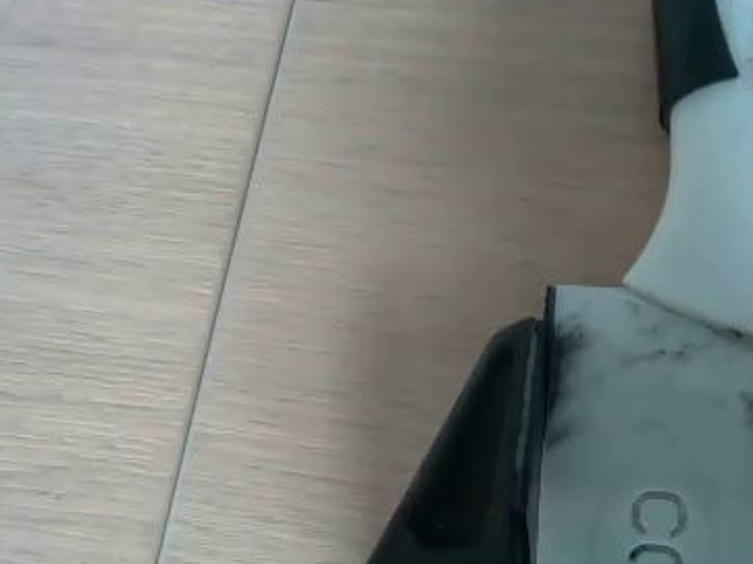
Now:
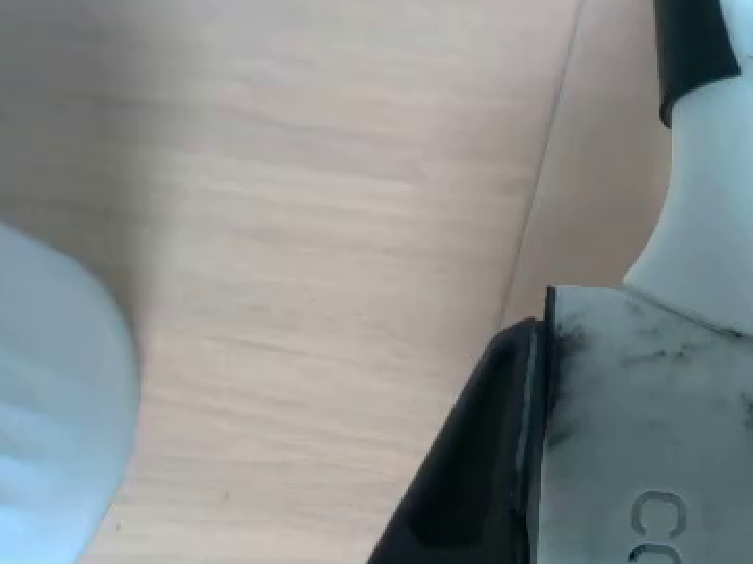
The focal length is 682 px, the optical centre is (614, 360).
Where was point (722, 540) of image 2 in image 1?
moved
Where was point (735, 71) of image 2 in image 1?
moved
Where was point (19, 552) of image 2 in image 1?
out of view
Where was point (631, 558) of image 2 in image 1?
moved
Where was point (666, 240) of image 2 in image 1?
moved
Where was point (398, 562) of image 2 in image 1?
on the gripper
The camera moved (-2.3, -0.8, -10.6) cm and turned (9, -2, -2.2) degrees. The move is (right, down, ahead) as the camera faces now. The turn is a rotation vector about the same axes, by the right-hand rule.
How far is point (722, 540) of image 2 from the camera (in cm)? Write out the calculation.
Same point in image 1: it moved, so can't triangulate
Depth ≈ 11.7 cm
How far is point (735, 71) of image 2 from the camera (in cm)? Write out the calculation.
Same point in image 1: it moved, so can't triangulate
Depth ≈ 13.1 cm
